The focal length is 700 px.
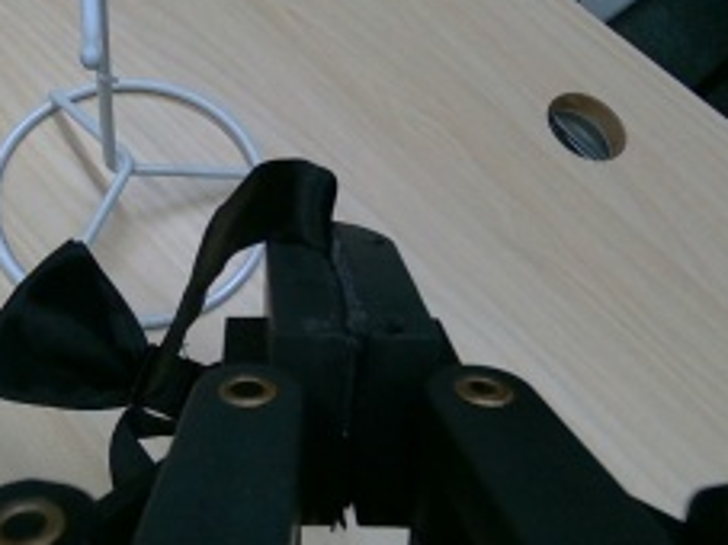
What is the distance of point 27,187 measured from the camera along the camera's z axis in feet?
1.02

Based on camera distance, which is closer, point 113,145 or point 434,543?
point 434,543

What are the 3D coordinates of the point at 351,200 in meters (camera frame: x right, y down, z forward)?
(-0.008, -0.037, 0.359)

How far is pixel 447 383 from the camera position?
0.08 metres

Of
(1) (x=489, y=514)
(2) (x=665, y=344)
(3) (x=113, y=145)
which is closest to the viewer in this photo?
(1) (x=489, y=514)

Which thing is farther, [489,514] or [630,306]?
[630,306]

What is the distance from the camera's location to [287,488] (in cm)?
6.1

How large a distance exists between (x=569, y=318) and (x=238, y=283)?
6.55 inches

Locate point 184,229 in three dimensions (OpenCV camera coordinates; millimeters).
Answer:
(-86, -21, 326)

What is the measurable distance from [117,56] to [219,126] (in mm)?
70

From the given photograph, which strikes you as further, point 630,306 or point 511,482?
point 630,306

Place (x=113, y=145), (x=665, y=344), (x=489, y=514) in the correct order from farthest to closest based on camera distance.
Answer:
(x=665, y=344), (x=113, y=145), (x=489, y=514)

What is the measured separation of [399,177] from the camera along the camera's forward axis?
1.225 feet

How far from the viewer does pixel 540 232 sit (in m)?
0.38

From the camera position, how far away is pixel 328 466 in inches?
3.37

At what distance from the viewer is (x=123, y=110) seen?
0.34 metres

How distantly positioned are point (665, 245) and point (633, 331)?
6.1 centimetres

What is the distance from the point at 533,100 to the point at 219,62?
18.6 centimetres

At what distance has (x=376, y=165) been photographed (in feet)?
1.23

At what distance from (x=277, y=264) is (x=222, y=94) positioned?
0.28m

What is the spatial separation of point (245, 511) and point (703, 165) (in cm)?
44.2

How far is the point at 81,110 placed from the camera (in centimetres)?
32.4

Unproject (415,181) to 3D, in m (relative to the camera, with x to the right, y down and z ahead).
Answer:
(0.026, -0.049, 0.375)
